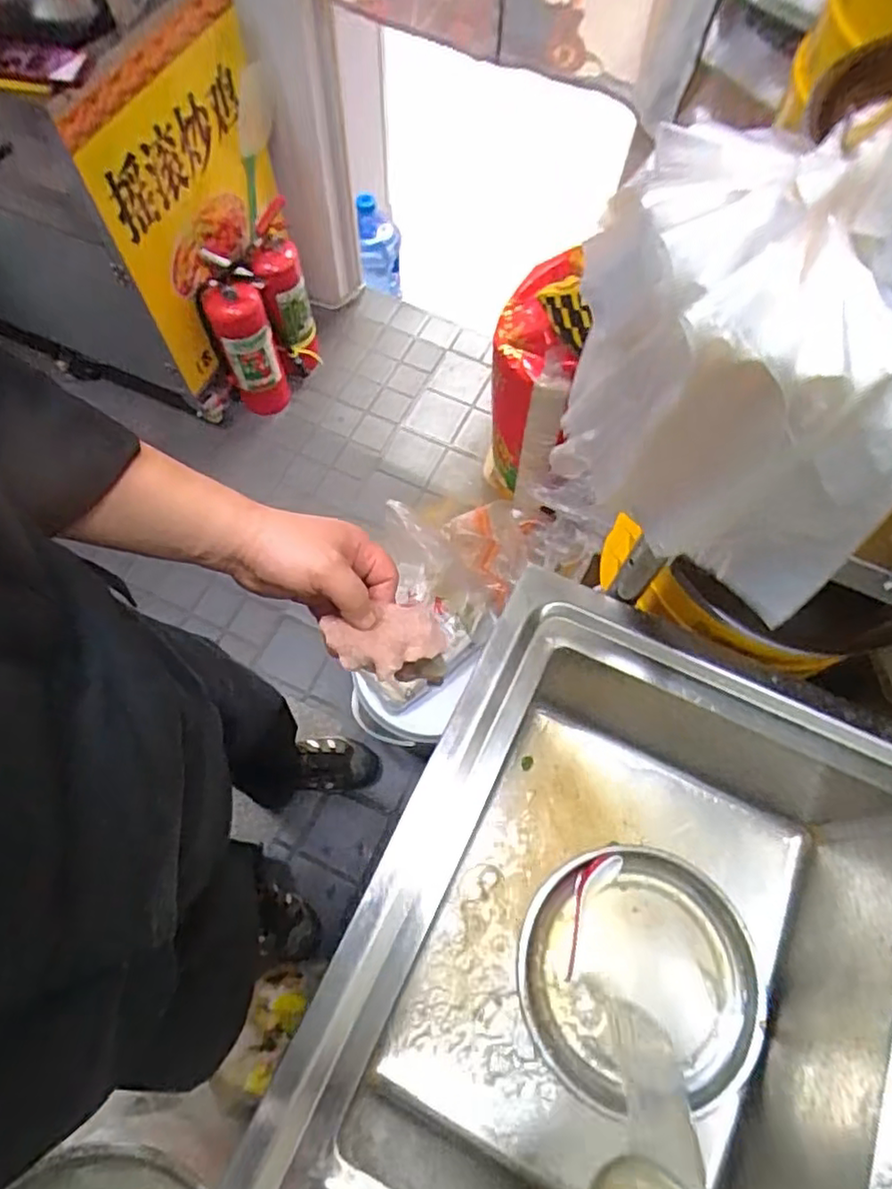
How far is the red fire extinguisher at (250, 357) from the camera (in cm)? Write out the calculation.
Edge pixels: (224, 283), (268, 416)
Physical size across the view ≈ 34.9 cm
Size in pixels = √((268 − 224)² + (416 − 283)²) = 140 px
Focal length ≈ 650 px
Distance = focal length × physical size ÷ size in pixels = 650 × 34.9 ÷ 140 = 162.0 cm
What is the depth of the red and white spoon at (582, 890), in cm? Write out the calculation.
Edge pixels: (620, 856), (565, 981)
Physical size across the view ≈ 17.2 cm
Size in pixels = √((620 − 565)² + (981 − 856)²) = 137 px
Distance = focal length × physical size ÷ size in pixels = 650 × 17.2 ÷ 137 = 81.6 cm
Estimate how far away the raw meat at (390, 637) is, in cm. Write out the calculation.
Edge pixels: (331, 653), (445, 632)
Physical size across the view ≈ 9.1 cm
Size in pixels = √((445 − 331)² + (653 − 632)²) = 116 px
Distance = focal length × physical size ÷ size in pixels = 650 × 9.1 ÷ 116 = 51.0 cm
